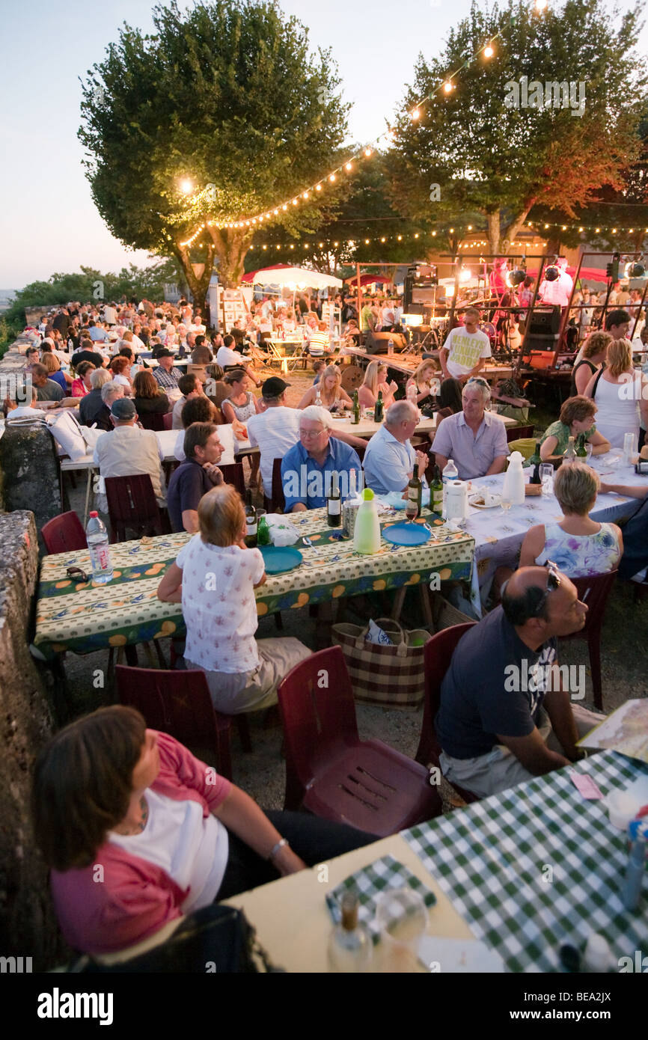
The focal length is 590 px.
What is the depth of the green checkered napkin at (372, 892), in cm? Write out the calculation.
Edges: (333, 924), (414, 874)
Real span ≈ 26.3 cm
Span in the image = √((414 - 333)² + (924 - 874)²) = 95 px
Depth = focal length × real span / span in the image = 590 × 26.3 / 95 = 163.3 cm
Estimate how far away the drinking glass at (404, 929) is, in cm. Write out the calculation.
Edges: (402, 887), (402, 971)
Real span ≈ 20.8 cm
Span in the image = 971 - 887 = 84 px
Depth = focal length × real span / span in the image = 590 × 20.8 / 84 = 146.1 cm
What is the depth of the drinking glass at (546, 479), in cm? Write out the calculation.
Edges: (545, 462), (548, 496)
Real span ≈ 26.7 cm
Span in the image = √((548 - 545)² + (496 - 462)²) = 34 px
Depth = focal length × real span / span in the image = 590 × 26.7 / 34 = 463.3 cm
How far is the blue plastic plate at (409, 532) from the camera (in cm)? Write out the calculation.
Edges: (381, 533), (431, 535)
Real span ≈ 33.0 cm
Span in the image = √((431 - 381)² + (535 - 533)²) = 50 px
Depth = focal length × real span / span in the image = 590 × 33.0 / 50 = 389.4 cm
